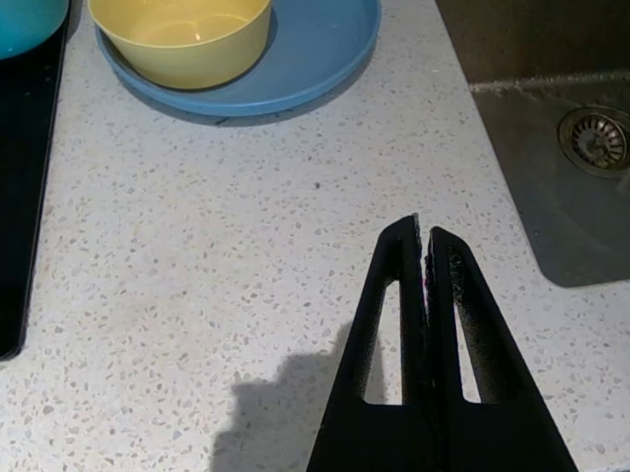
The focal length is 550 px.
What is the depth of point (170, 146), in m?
0.348
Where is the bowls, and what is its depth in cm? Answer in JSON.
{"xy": [183, 16], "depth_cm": 39.5}
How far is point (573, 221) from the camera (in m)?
0.594
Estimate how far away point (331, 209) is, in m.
0.331
